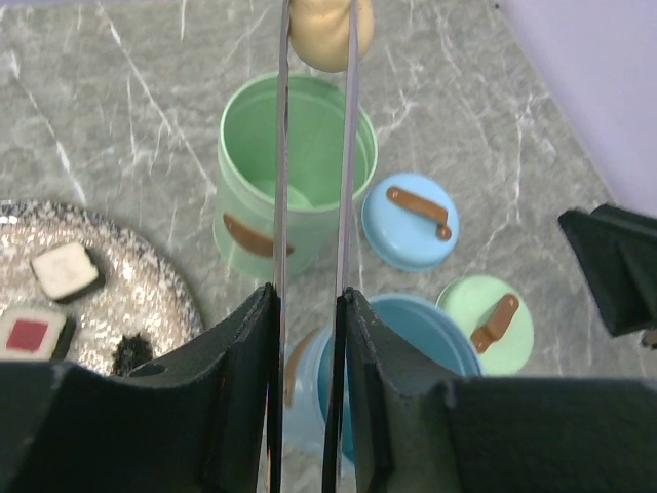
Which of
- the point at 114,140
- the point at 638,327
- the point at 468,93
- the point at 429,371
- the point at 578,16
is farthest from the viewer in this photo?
the point at 578,16

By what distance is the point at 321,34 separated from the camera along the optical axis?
0.201 m

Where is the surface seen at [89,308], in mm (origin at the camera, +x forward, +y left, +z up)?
(322, 192, -48)

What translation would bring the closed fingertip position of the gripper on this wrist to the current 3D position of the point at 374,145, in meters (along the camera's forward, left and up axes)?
(0.125, -0.038, 0.088)

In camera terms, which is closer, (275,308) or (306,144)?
(275,308)

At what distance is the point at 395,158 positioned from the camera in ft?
1.551

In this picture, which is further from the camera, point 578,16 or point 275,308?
point 578,16

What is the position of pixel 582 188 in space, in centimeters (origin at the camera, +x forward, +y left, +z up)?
(54.8, -35.2, 8.3)

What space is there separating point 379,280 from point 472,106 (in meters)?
0.297

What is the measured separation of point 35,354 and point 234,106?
0.223 meters

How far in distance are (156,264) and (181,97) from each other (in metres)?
0.192

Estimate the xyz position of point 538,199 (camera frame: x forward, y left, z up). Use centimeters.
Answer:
(51.6, -27.3, 6.4)

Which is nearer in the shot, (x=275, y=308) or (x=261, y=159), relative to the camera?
(x=275, y=308)

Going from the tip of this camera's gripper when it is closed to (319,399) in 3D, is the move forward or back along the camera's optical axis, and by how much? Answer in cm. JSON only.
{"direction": "forward", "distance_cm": 8.0}

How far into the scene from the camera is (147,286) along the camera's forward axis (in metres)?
0.338

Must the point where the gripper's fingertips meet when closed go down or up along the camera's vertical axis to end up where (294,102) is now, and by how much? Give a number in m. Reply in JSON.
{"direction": "up", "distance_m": 0.126}

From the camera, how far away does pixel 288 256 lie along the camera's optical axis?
316mm

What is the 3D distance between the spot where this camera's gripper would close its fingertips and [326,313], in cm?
24.0

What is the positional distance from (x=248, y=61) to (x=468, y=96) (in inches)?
11.67

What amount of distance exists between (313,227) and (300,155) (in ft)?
0.326

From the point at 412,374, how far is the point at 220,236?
296mm

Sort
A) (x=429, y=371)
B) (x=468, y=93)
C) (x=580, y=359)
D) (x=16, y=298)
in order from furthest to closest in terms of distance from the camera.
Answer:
(x=468, y=93) > (x=580, y=359) > (x=16, y=298) > (x=429, y=371)

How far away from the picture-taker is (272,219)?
10.15 inches

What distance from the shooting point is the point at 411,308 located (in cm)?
25.5

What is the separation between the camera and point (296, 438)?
0.995 ft

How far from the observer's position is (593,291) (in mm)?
240

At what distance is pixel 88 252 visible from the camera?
1.096 feet
